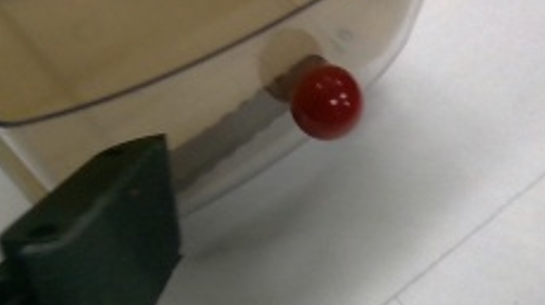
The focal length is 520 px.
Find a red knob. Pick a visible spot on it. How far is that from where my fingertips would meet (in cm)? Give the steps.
Where the fingertips would meet: pixel (363, 194), depth ≈ 10.8 cm
Red knob: pixel (327, 91), depth ≈ 11.6 cm
Ahead = object depth − fingertip depth = 11.6 − 10.8 = 0.8 cm
Right of the fingertips ≈ -0.8 cm
Down from the fingertips ≈ -2.4 cm
Straight-line distance = √(ahead² + right² + down²) = √(0.8² + (-0.8)² + (-2.4)²) = 2.7 cm
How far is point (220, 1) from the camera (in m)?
0.176
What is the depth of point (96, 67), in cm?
15.7
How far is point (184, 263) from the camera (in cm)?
15.6
